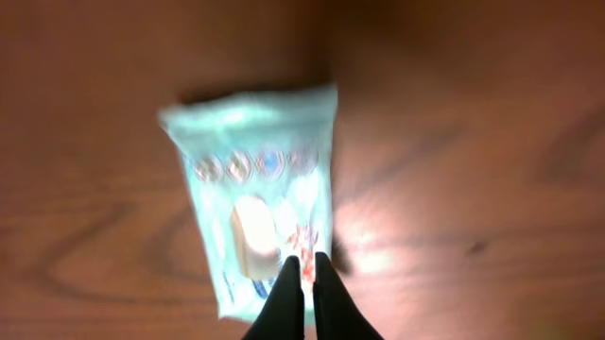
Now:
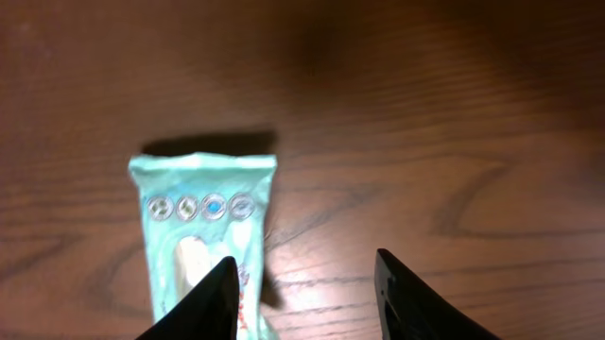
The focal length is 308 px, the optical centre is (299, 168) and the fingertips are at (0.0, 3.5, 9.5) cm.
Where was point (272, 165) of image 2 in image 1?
[331, 106]
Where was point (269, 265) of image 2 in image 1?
[335, 227]
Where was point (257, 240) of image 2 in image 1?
[324, 193]
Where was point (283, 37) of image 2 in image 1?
out of view
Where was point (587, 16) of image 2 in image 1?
out of view
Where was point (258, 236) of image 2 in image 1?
[325, 189]
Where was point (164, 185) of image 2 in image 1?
[208, 143]
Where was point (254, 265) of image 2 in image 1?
[323, 222]
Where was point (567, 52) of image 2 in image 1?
out of view
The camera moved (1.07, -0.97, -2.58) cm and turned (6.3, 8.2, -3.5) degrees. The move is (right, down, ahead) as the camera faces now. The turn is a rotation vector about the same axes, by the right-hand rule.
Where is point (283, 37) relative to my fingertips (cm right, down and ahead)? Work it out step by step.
In image 1: out of view, so can't triangulate
Depth: about 18.4 cm
Right of the camera = (x - centre x) * depth / focal length = (283 - 299) * 18.4 / 308 = -1.0 cm
Down from the camera = (y - centre y) * depth / focal length = (37 - 168) * 18.4 / 308 = -7.8 cm
Offset = (right, down, depth) - fingertips = (-1.0, -7.8, 18.4) - (0.0, 3.5, 9.5) = (-1.0, -11.3, 8.9) cm
Would closing now pinch that exact spot? no
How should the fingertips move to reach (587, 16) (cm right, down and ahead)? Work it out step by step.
In image 1: out of view, so can't triangulate
Depth: about 18.7 cm
Right of the camera = (x - centre x) * depth / focal length = (587 - 299) * 18.7 / 308 = 17.5 cm
Down from the camera = (y - centre y) * depth / focal length = (16 - 168) * 18.7 / 308 = -9.2 cm
Offset = (right, down, depth) - fingertips = (17.5, -9.2, 18.7) - (0.0, 3.5, 9.5) = (17.5, -12.7, 9.2) cm
Would closing now pinch that exact spot? no
